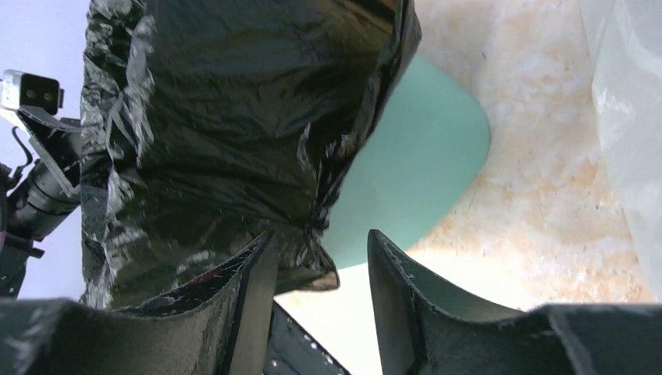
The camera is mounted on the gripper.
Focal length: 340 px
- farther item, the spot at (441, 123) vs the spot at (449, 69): The spot at (449, 69)
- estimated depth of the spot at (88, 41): 25.0 centimetres
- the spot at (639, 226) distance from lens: 20.3 centimetres
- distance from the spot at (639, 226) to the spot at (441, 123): 13.4 centimetres
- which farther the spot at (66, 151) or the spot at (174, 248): The spot at (66, 151)
